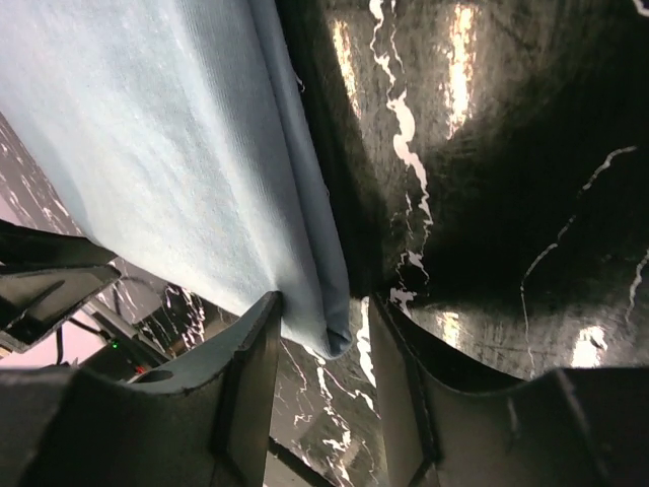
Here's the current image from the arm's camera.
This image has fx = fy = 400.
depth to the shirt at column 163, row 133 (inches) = 6.3
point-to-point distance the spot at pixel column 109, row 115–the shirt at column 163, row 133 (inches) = 1.7
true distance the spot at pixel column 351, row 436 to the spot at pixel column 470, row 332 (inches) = 5.7
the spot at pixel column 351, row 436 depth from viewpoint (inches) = 9.4
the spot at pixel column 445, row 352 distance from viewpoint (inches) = 3.5
